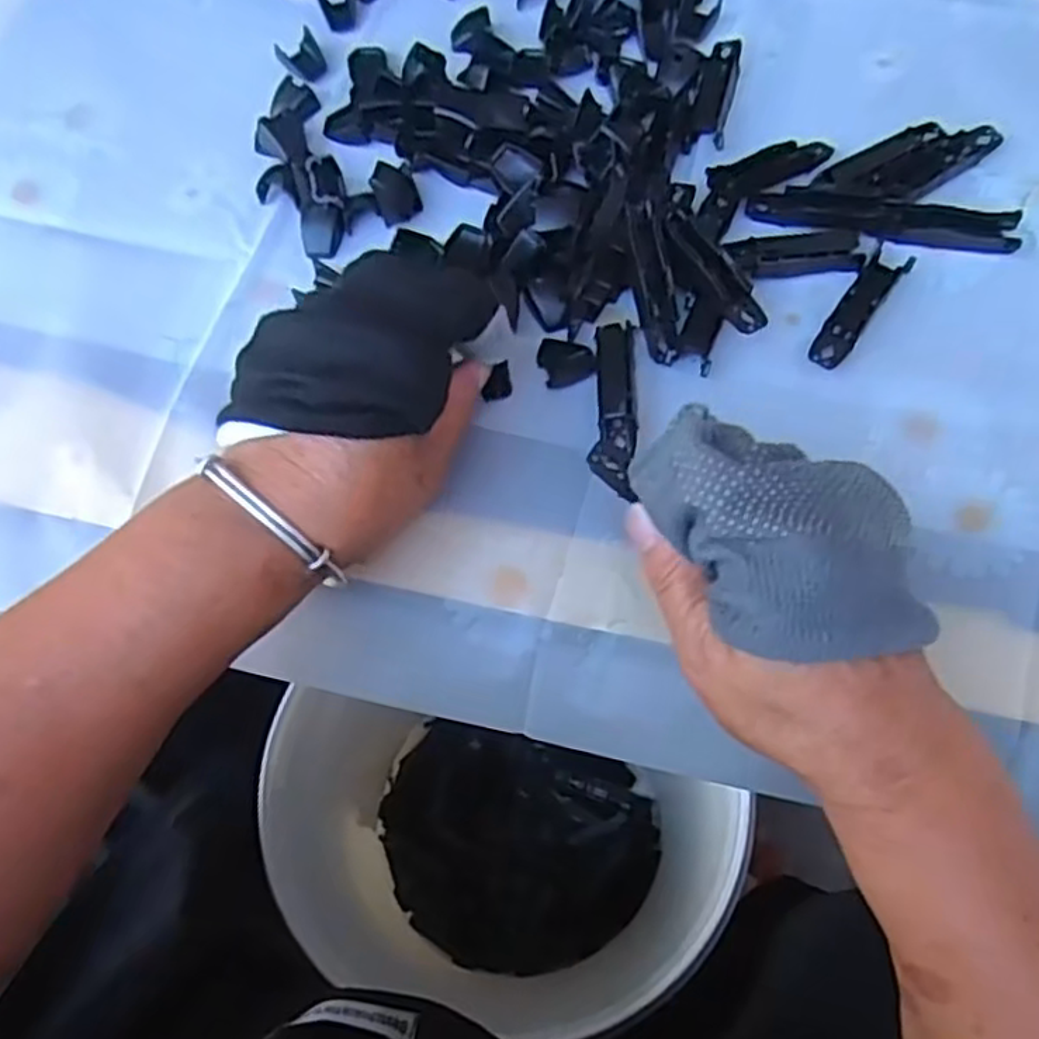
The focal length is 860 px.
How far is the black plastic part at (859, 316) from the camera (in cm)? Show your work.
Endpoints: (908, 258), (828, 370)
Actual size ≈ 5.9 cm
Apparent size = √((908 − 828)² + (370 − 258)²) = 138 px
Depth = focal length × actual size ÷ apparent size = 860 × 5.9 ÷ 138 = 36.8 cm
